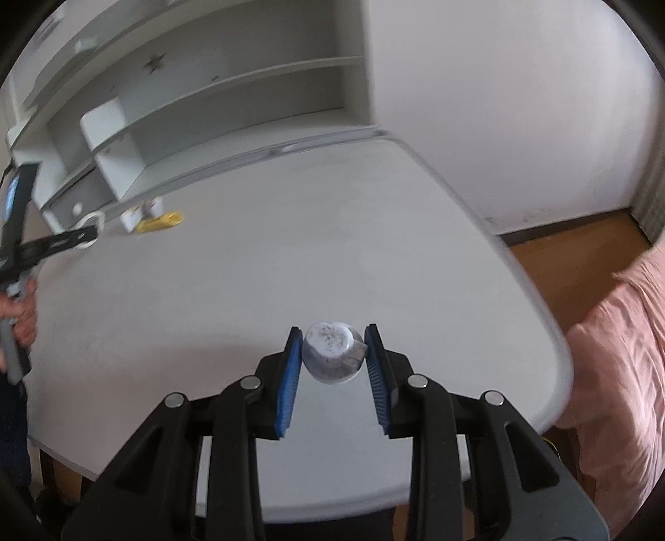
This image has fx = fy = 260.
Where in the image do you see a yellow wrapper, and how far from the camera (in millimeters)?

x=160, y=222, 244 millimeters

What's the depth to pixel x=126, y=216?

Approx. 245 millimeters.

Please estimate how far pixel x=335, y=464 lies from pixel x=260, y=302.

Approx. 117 millimeters.

